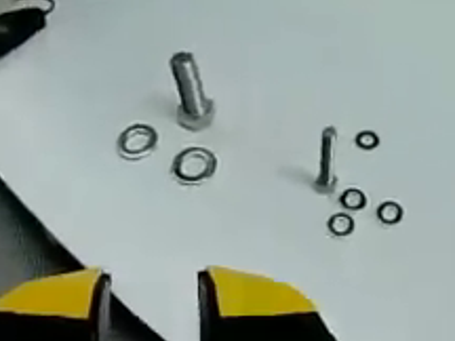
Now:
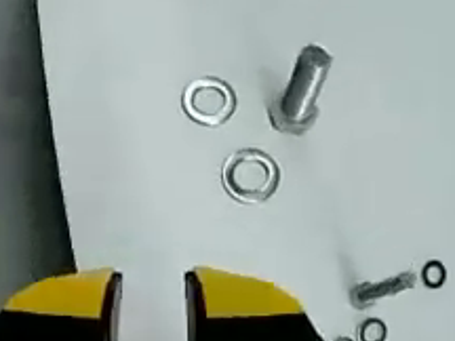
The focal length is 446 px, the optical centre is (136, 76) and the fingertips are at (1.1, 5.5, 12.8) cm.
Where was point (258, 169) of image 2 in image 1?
[196, 160]
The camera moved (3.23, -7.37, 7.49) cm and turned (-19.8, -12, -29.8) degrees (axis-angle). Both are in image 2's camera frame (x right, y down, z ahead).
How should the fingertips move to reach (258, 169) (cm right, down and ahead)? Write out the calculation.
Same point in image 1: (196, 160)
Lens distortion: small
Corrected for the turn = (196, 160) rotated by (19.8, 12, 29.8) degrees = (278, 55)
Shift in y = 55 - 169 = -114 px
Pixels from centre = 55 - 76 = -21 px
Depth = (focal length * move down - pixels from centre * move ahead) / shift = (446 * (-7.37) - (-21) * 7.49) / (-114) = (-3287.02 - (-157.29)) / (-114) = -3129.73 / (-114) = 27.5 cm
Right of the camera ~ 7.8 cm
Down from the camera ~ 6.0 cm
From the fingertips = (right, down, depth) - fingertips = (7.8, 6.0, 27.5) - (1.1, 5.5, 12.8) = (6.7, 0.5, 14.7) cm
Would the fingertips close on that exact spot? no
